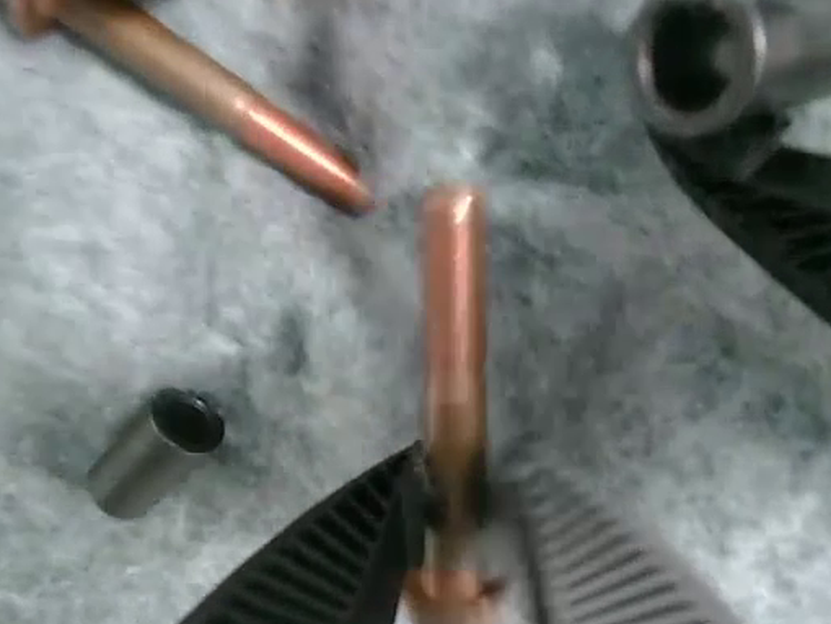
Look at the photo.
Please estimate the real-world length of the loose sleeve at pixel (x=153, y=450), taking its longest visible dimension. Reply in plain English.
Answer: About 38 mm.
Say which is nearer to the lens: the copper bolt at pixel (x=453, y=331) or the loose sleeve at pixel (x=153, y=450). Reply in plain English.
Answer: Pretty sure it's the copper bolt.
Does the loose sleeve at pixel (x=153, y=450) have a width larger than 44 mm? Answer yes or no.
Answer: No.
